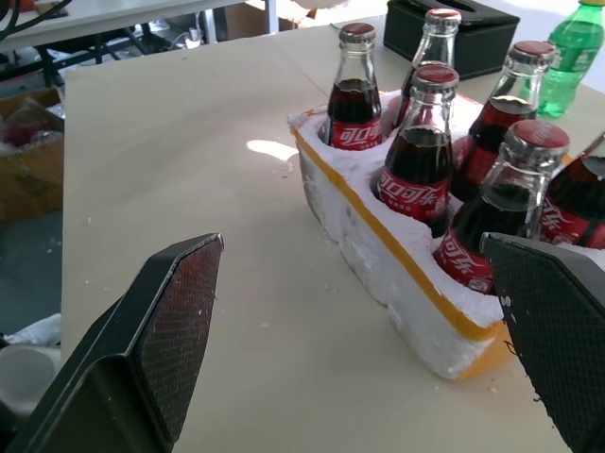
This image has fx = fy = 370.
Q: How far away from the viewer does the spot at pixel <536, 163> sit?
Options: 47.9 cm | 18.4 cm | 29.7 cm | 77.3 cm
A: 18.4 cm
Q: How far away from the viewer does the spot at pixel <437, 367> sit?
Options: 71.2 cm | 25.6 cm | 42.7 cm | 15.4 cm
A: 25.6 cm
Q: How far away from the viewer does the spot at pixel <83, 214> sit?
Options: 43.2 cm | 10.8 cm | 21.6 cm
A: 43.2 cm
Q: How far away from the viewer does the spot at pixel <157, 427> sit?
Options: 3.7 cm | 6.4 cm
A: 6.4 cm
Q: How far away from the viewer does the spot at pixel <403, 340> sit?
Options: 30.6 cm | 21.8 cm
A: 30.6 cm
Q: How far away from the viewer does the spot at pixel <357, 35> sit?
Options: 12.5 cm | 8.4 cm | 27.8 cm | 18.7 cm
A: 27.8 cm
